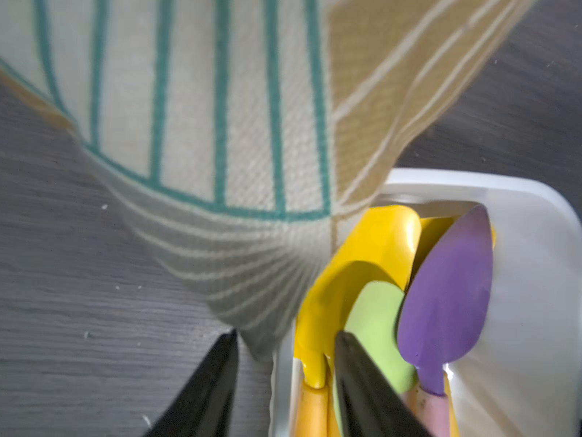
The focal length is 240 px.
How far is the purple shovel at (446, 304) beyond where the jaws currently end, along the gripper axis (centimeters)? -> 4.6
Should the end effector go left or right so it's aligned with the white storage box at (516, 380)? -> right
up or down in the picture so the gripper points at the white storage box at (516, 380) -> down
Quick one: lateral offset from the jaws to the purple shovel at (446, 304) (centimeters)? -> right: 10.1
How far must I push the gripper forward so the fingertips line up with the white storage box at (516, 380) (centimeters)? -> 2.9
